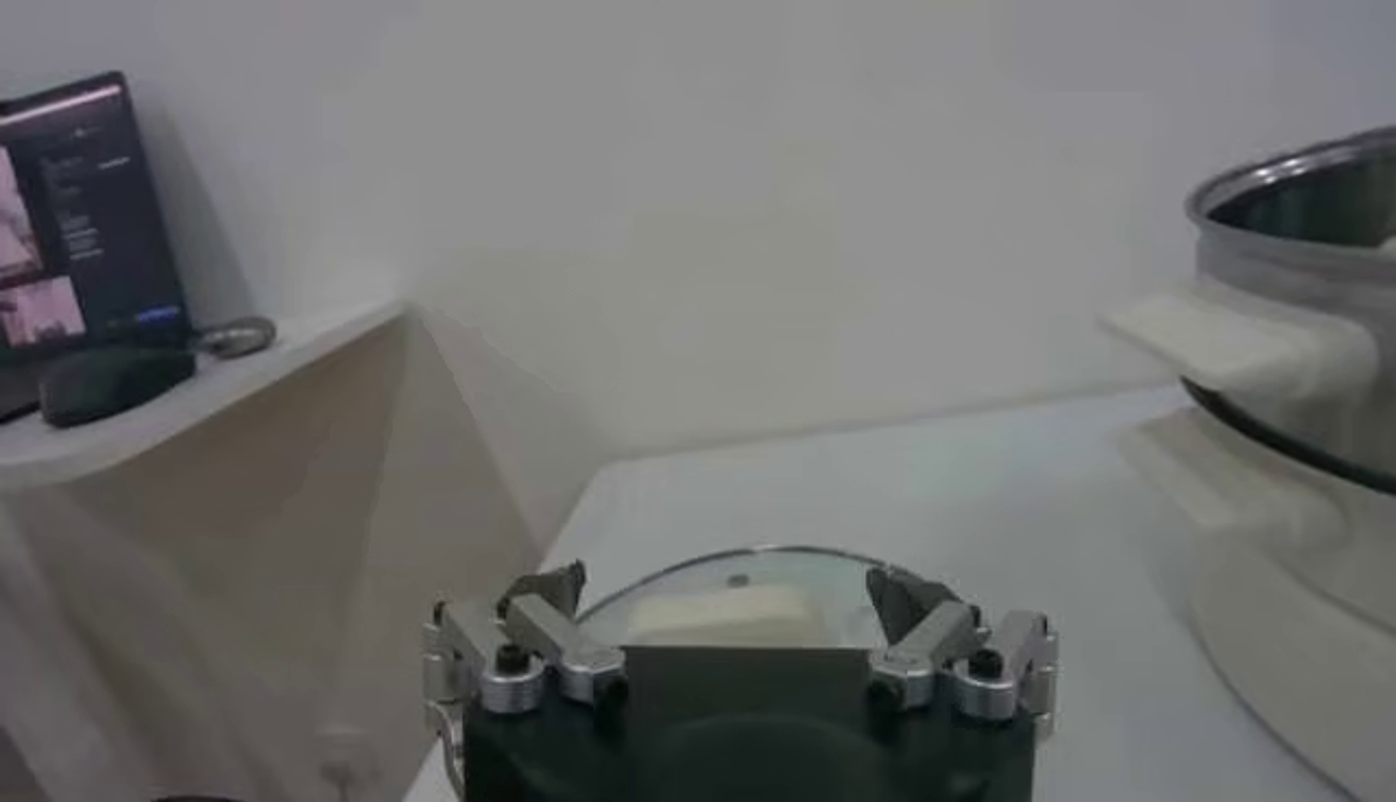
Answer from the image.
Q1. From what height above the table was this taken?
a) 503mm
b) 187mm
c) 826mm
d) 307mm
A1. d

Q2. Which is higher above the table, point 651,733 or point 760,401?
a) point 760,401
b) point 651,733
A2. b

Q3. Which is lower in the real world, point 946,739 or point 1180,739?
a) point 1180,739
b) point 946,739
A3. a

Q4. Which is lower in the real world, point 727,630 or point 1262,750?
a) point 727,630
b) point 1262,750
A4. b

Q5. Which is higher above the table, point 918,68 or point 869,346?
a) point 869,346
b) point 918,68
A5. b

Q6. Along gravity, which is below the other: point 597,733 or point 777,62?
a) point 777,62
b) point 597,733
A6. b

